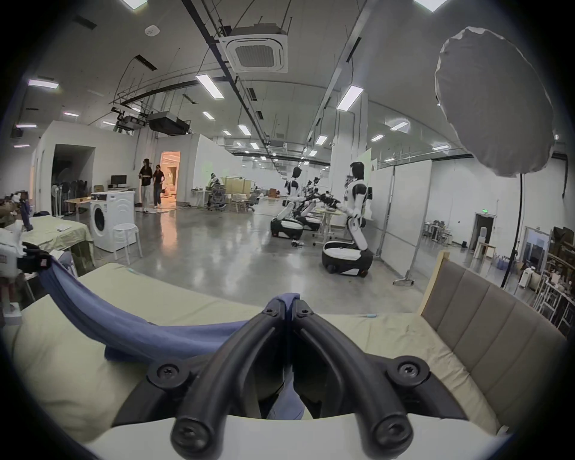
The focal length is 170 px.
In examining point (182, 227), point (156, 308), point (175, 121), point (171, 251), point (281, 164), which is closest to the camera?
point (156, 308)

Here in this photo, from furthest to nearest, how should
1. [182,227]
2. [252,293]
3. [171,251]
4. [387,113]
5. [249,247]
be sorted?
[387,113] → [182,227] → [249,247] → [171,251] → [252,293]

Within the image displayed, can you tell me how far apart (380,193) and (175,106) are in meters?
8.778

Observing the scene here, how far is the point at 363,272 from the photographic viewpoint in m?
2.163

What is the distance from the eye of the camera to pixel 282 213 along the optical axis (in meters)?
3.717

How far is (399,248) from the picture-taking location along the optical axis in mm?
2323

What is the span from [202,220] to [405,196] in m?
4.893

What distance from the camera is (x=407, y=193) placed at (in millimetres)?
2189

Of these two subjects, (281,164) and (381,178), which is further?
(281,164)

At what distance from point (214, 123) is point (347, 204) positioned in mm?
8557

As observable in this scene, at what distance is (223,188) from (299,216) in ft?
10.449

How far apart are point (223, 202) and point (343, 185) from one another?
175.84 inches

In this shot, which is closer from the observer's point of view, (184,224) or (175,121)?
(184,224)

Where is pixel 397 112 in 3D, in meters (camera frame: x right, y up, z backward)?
(4.753, 5.063, -5.174)

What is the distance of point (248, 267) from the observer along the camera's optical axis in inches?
85.68

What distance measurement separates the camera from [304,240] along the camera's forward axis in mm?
3785

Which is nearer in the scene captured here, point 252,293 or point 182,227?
point 252,293

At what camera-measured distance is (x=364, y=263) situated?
2121mm

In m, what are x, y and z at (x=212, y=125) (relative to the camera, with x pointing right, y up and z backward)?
(-3.901, 5.449, -7.261)

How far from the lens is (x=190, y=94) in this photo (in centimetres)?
531.9

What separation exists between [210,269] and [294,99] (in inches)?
281.72

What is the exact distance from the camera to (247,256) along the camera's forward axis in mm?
2539

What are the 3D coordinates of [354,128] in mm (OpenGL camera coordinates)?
(2345, 3586, -5003)
